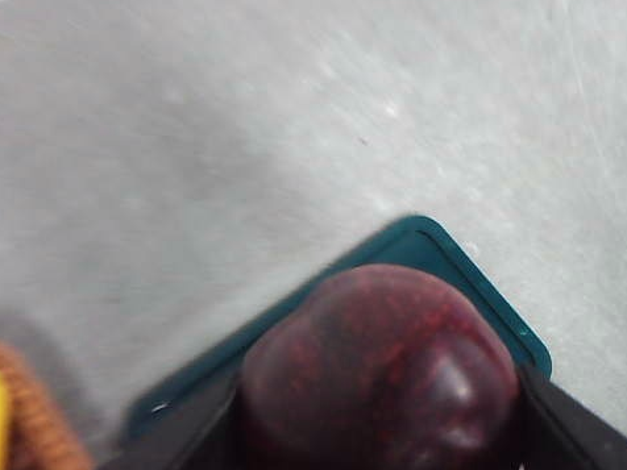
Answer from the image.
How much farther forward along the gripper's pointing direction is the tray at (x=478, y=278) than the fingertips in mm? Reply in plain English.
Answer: 313 millimetres forward.
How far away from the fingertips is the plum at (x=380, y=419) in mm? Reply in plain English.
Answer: Estimated at 26 millimetres.
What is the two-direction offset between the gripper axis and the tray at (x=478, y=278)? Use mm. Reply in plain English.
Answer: The gripper should go 72 millimetres right and 115 millimetres down.
